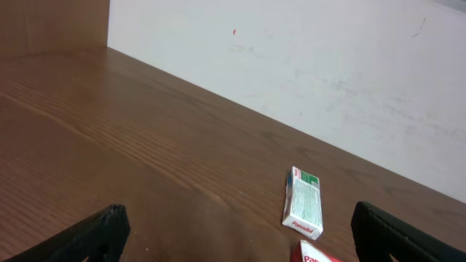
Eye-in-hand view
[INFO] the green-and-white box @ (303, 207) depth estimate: 33 centimetres.
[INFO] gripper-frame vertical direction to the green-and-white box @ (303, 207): Down.
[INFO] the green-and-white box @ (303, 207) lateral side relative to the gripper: Right.
